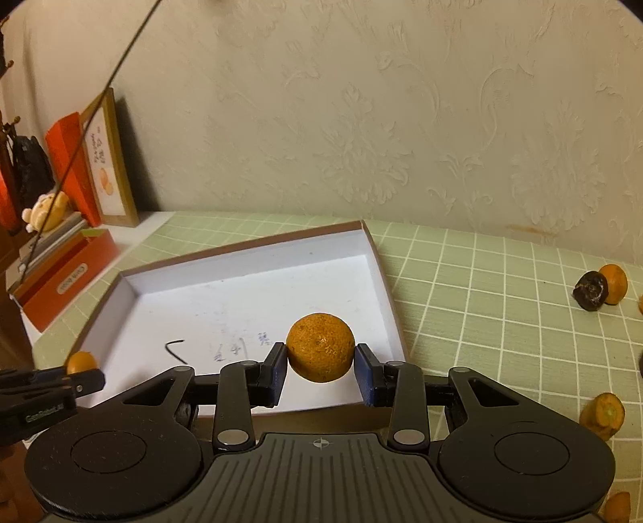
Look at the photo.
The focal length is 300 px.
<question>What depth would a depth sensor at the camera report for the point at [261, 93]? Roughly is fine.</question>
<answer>Looks like 381 mm.</answer>
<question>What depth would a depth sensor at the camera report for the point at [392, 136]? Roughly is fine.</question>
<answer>Looks like 346 mm.</answer>
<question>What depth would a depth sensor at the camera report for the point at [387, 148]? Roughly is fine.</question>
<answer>Looks like 360 mm.</answer>
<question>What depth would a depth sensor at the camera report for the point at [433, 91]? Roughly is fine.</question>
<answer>Looks like 285 mm.</answer>
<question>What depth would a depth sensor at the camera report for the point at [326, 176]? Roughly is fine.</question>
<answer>Looks like 427 mm.</answer>
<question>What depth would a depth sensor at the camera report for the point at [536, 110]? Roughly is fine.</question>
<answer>Looks like 235 mm.</answer>
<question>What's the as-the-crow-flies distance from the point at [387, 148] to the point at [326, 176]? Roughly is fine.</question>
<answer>Approximately 104 mm.</answer>
